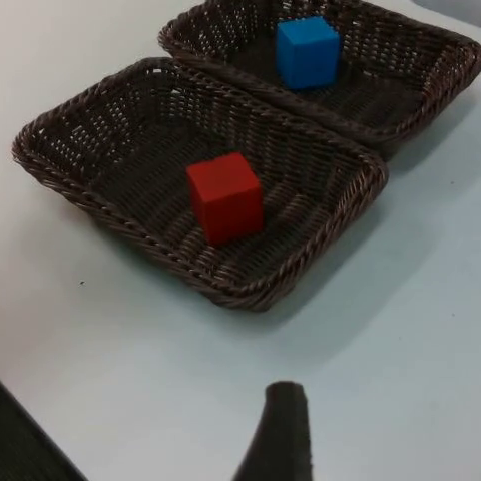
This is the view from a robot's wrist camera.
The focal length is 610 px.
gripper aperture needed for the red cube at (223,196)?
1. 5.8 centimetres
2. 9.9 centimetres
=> 1.
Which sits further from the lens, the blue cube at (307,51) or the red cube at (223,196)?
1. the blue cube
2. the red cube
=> 1.
